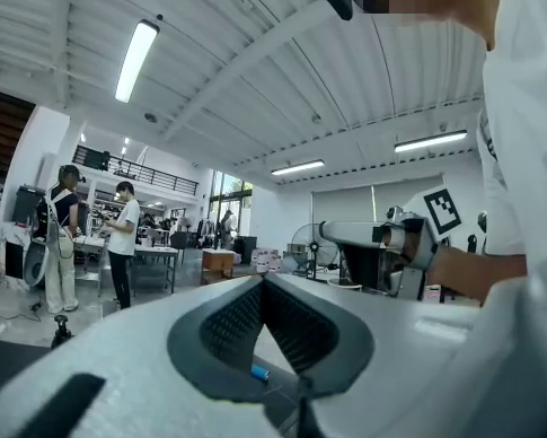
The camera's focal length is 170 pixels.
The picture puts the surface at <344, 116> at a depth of 2.2 m.
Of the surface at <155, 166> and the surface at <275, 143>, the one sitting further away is the surface at <155, 166>.
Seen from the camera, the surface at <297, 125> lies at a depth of 2.5 m.
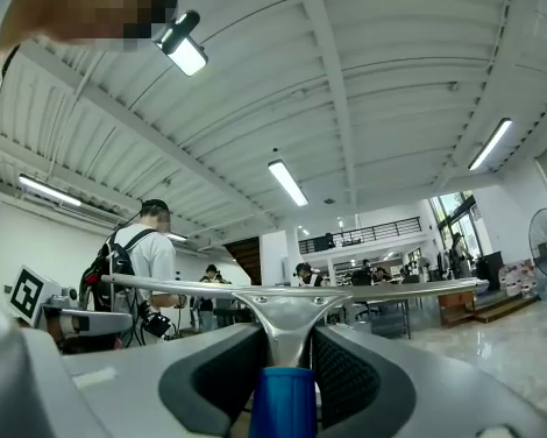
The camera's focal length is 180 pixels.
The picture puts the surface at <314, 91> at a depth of 1.5 m.
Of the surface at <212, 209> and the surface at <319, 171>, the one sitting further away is the surface at <212, 209>.
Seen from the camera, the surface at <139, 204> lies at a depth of 3.0 m.
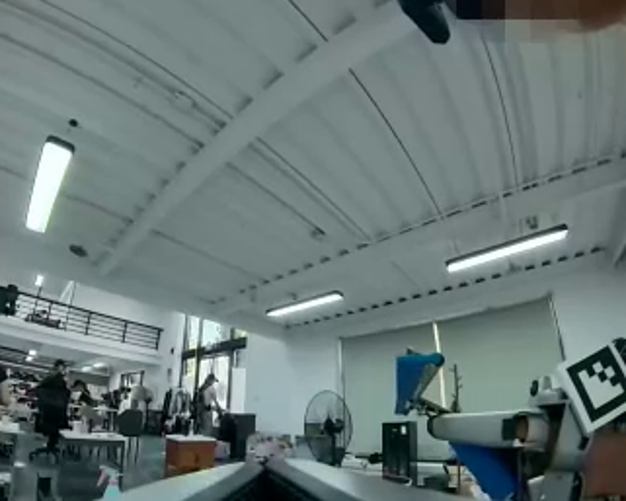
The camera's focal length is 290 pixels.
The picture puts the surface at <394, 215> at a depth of 2.9 m.
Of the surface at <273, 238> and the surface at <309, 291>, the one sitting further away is the surface at <309, 291>.
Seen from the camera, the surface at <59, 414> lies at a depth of 2.7 m.
